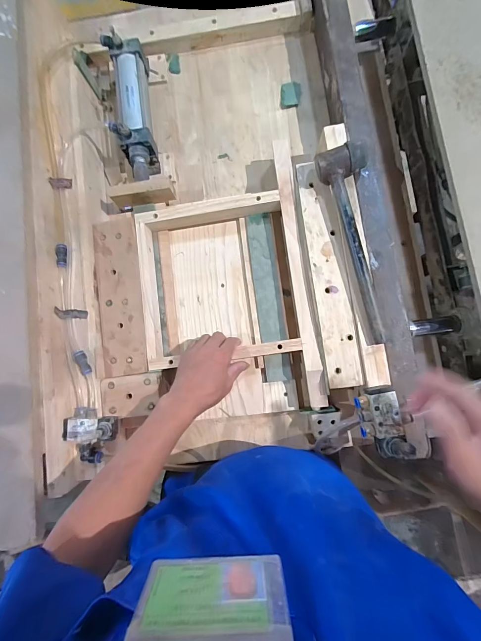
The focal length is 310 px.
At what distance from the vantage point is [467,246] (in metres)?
0.47

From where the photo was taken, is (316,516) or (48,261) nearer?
(316,516)

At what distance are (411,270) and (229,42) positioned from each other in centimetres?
61.0

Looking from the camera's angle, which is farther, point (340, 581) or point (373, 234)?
point (373, 234)

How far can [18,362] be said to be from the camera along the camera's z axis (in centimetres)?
45.3

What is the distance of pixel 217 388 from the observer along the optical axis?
1.518 feet

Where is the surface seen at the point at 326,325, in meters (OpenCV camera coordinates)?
(0.146, 0.009, 0.517)

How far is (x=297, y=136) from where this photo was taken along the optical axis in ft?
2.06

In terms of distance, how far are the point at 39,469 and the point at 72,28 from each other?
0.88 m

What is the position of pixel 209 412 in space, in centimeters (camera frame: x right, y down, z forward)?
(-5.8, 17.3, 57.3)

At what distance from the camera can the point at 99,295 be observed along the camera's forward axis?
0.55 metres

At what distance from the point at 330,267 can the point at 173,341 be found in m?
0.32

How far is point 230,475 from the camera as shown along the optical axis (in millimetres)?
408

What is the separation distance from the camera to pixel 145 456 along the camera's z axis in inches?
15.36

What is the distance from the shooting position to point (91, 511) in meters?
0.34

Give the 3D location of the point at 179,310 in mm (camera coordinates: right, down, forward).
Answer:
(-118, -20, 592)

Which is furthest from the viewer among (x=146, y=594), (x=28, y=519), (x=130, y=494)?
(x=28, y=519)

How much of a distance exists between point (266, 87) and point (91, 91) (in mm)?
363

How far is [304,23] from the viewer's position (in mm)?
630

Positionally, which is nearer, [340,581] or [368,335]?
[340,581]

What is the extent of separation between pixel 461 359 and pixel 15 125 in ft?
2.81

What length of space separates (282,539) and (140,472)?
0.20 meters

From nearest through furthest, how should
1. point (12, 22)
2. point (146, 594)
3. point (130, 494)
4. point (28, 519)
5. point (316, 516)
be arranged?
point (146, 594) → point (316, 516) → point (130, 494) → point (28, 519) → point (12, 22)
